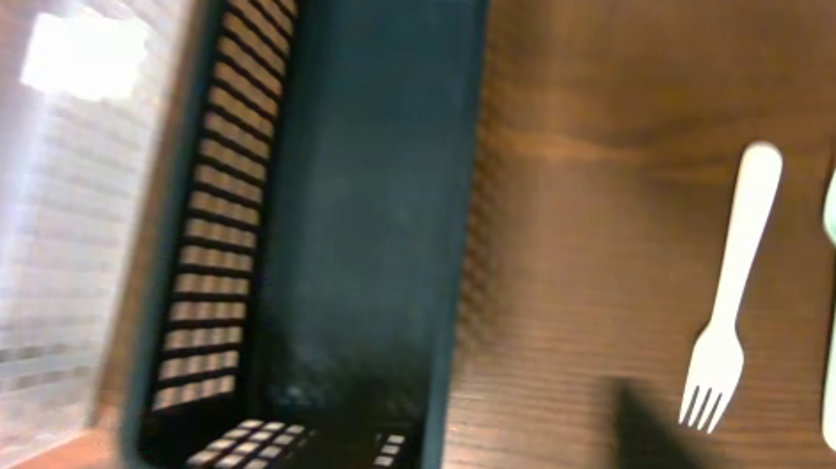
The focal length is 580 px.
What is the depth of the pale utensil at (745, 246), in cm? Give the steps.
Actual span ≈ 16.0 cm
Edge pixels: (700, 428), (771, 144)
Span in pixels = √((771 - 700)² + (428 - 144)²) = 293 px
Depth = focal length · actual span / span in pixels = 580 · 16.0 / 293 = 31.7 cm
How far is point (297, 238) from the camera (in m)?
0.320
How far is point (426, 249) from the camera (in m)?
0.318
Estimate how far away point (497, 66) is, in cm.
33.4
